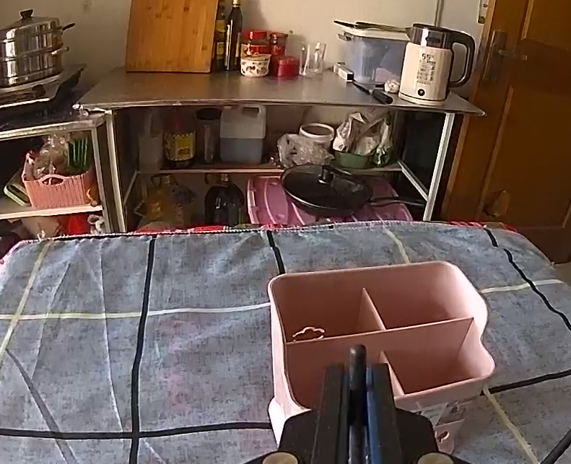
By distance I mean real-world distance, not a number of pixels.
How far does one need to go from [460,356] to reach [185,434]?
0.779 ft

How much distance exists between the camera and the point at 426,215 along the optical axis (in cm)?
146.5

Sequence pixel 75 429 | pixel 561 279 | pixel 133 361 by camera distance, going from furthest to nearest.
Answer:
pixel 561 279 → pixel 133 361 → pixel 75 429

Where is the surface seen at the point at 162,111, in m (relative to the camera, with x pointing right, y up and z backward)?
(-0.438, 0.417, -1.469)

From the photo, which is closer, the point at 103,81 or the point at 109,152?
the point at 109,152

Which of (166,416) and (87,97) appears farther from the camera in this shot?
(87,97)

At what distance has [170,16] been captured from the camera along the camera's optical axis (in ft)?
4.486

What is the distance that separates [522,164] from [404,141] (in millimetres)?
473

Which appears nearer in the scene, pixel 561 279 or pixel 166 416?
pixel 166 416

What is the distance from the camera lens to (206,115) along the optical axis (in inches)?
59.94

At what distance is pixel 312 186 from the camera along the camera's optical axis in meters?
1.438

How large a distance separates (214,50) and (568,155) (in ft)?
4.690

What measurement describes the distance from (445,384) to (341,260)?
0.838 feet

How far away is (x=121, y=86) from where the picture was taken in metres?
1.260

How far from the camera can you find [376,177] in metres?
1.658

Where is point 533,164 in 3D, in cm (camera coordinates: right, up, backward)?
(95.6, 28.2, -152.7)

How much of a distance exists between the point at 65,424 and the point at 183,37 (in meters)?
1.362

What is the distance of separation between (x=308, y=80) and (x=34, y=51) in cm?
90.3

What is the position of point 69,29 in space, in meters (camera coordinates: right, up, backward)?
(-0.814, 0.735, -1.368)

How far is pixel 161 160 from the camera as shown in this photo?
5.052ft

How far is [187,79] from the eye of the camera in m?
1.357

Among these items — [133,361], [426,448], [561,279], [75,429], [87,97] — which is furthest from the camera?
[87,97]

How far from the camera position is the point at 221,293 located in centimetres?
50.4
